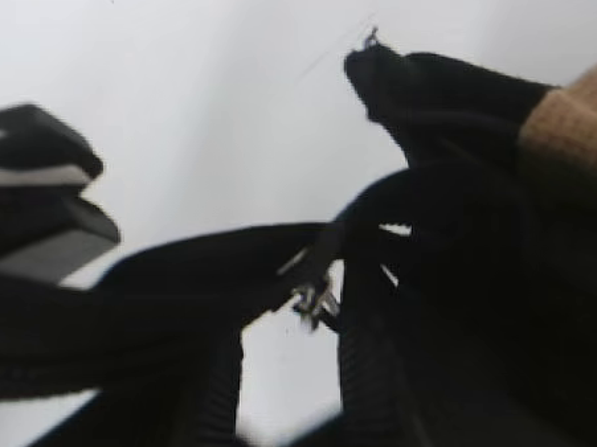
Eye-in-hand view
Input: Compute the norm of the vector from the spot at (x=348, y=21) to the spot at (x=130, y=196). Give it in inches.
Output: Approx. 5.7 in
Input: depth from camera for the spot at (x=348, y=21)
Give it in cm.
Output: Approx. 30.5 cm
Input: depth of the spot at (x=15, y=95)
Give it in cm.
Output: Approx. 37.6 cm
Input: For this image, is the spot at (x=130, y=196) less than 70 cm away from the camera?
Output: Yes
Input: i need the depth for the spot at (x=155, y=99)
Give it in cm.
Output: Approx. 34.1 cm
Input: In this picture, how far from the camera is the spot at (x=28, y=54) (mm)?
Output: Approx. 374 mm
